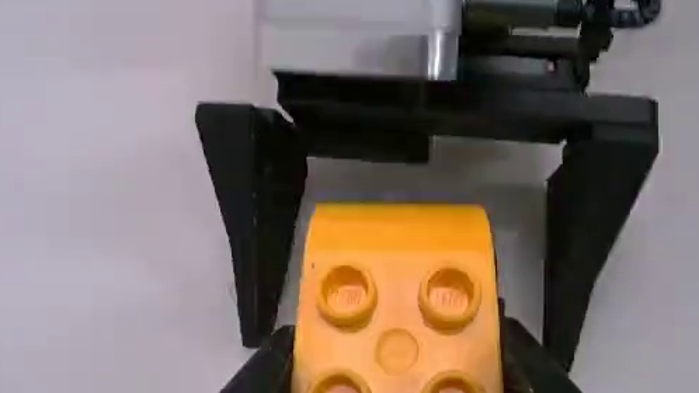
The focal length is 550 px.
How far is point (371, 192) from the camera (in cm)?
23.4
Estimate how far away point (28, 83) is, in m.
0.31
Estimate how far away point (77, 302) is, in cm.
21.3
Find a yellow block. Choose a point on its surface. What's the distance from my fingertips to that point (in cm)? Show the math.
Where the fingertips would meet: at (398, 351), depth ≈ 9.5 cm
Yellow block: at (397, 295), depth ≈ 8.6 cm
Ahead = object depth - fingertip depth = 8.6 - 9.5 = -0.9 cm
Right of the fingertips ≈ 0.0 cm
Down from the fingertips ≈ -1.2 cm
Total distance = sqrt(ahead^2 + right^2 + down^2) = sqrt((-0.9)^2 + 0.0^2 + (-1.2)^2) = 1.5 cm
